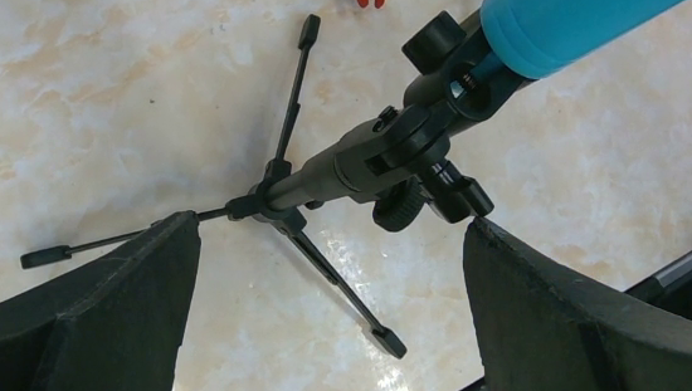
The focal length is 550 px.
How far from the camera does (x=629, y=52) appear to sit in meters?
0.447

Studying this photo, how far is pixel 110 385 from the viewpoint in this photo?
0.093m

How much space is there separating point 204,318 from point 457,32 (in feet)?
0.708

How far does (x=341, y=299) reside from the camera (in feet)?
1.094

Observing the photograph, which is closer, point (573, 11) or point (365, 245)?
point (573, 11)

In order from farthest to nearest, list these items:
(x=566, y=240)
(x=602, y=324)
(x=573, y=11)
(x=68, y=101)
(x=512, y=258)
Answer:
(x=566, y=240)
(x=68, y=101)
(x=573, y=11)
(x=512, y=258)
(x=602, y=324)

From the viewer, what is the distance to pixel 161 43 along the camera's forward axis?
30.9cm

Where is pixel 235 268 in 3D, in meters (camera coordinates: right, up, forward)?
(-0.063, -0.041, 0.312)

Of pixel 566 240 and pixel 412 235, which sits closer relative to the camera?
pixel 412 235

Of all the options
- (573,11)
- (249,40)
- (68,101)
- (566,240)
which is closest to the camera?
(573,11)

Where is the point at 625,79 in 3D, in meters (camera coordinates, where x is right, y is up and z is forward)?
(0.227, 0.094, 0.442)

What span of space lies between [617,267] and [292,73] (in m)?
0.279

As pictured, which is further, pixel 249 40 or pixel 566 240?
pixel 566 240

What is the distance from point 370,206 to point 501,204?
9.9cm

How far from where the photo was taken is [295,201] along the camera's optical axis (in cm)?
24.1

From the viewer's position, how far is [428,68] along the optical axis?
0.158 m

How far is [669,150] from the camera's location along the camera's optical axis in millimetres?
450

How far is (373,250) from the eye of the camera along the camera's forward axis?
344 mm

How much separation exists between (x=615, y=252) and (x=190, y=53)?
335 millimetres

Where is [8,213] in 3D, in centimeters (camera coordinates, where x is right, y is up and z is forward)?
(-17.3, -0.9, 27.2)

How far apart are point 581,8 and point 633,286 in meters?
0.341

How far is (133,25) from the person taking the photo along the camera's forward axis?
30.4cm

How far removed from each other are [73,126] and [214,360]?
5.88 inches
